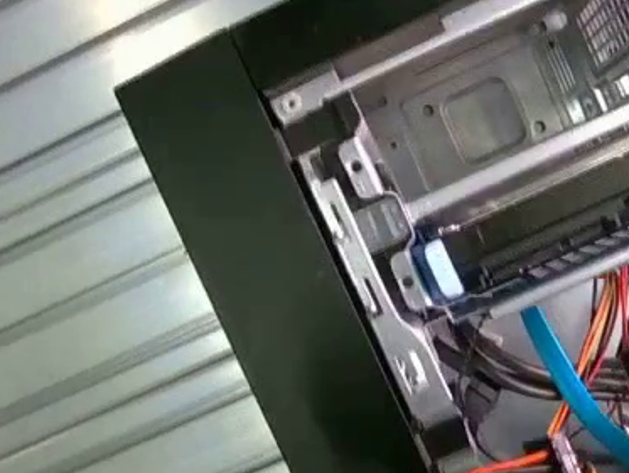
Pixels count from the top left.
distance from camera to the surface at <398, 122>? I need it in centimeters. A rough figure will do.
35 cm
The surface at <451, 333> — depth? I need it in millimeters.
293 mm
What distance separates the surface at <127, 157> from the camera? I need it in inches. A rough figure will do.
15 in
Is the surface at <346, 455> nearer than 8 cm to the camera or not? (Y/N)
N
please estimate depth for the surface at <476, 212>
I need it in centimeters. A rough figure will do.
20 cm
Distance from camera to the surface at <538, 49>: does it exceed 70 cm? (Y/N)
N
